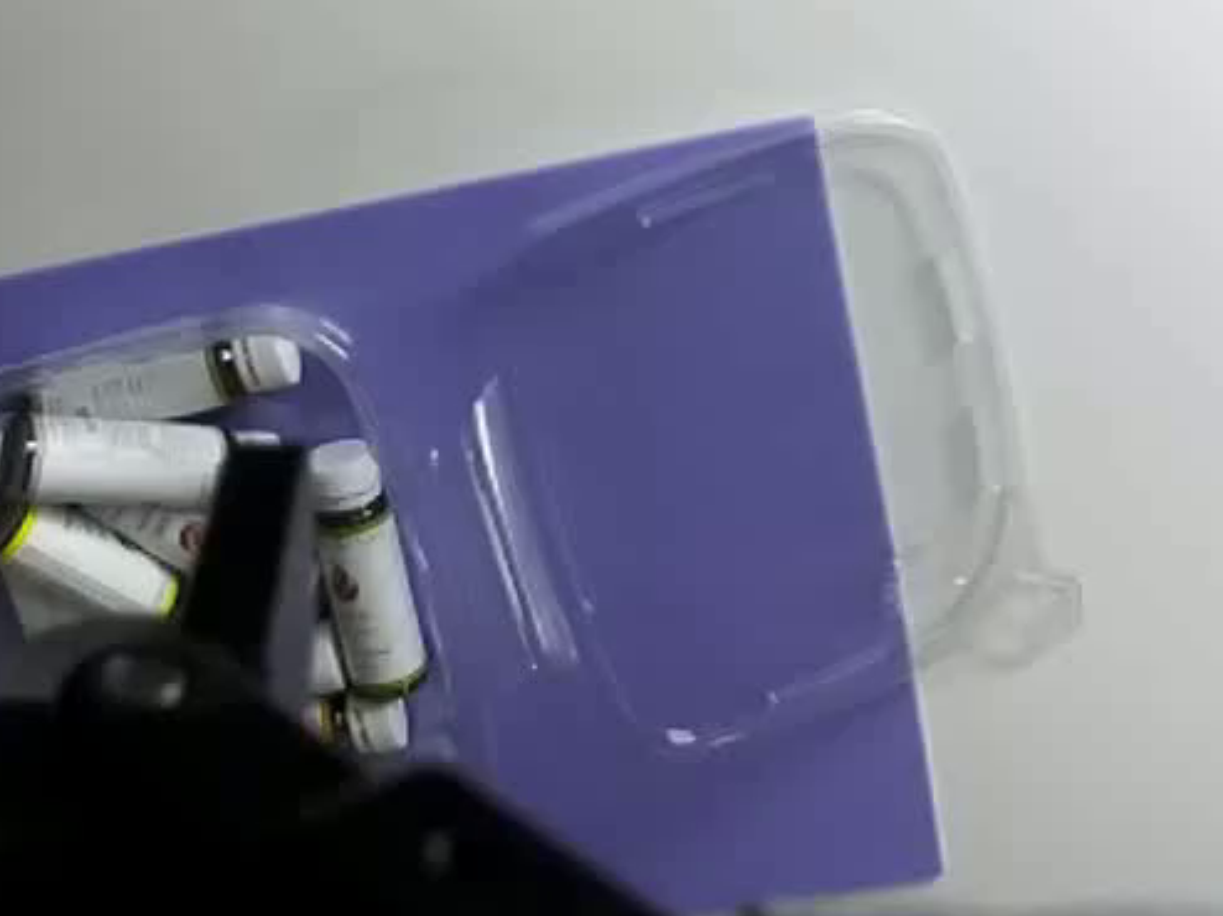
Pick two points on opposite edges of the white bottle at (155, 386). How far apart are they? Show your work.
Actual size ≈ 7.5 cm
Opposite edges: (40, 407), (301, 360)
Apparent size = √((301 − 40)² + (407 − 360)²) = 265 px
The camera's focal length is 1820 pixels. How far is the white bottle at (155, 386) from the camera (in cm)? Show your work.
Depth = focal length × actual size ÷ apparent size = 1820 × 7.5 ÷ 265 = 51.5 cm
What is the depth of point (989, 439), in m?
0.543
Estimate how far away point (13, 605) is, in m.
0.570
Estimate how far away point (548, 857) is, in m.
0.092
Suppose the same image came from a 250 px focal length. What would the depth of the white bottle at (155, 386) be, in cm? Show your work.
Depth = focal length × actual size ÷ apparent size = 250 × 7.5 ÷ 265 = 7.1 cm
